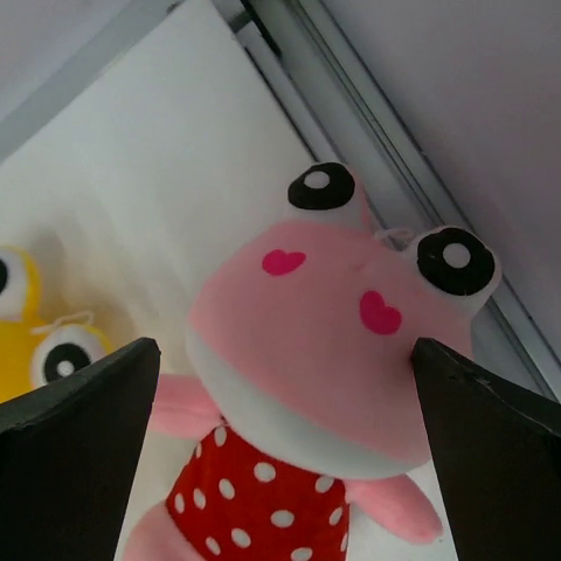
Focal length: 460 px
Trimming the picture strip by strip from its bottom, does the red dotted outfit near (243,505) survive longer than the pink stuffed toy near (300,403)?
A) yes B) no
B)
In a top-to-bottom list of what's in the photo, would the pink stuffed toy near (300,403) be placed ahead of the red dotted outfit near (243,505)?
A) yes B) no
A)
